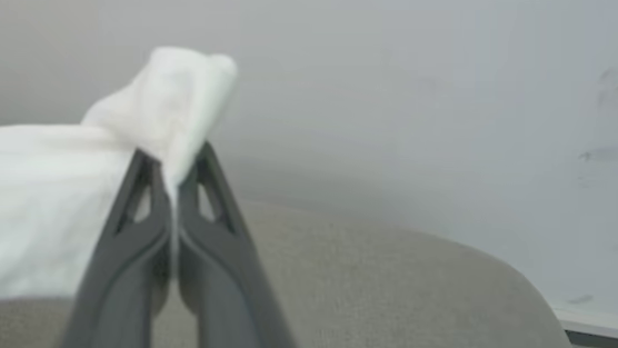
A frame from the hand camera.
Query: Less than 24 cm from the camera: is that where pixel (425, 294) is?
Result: no
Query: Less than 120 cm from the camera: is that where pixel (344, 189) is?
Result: yes
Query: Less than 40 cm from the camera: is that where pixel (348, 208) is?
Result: no
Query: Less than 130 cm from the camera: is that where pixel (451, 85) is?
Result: yes
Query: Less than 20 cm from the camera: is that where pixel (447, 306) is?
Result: no
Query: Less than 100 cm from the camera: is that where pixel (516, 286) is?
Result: yes
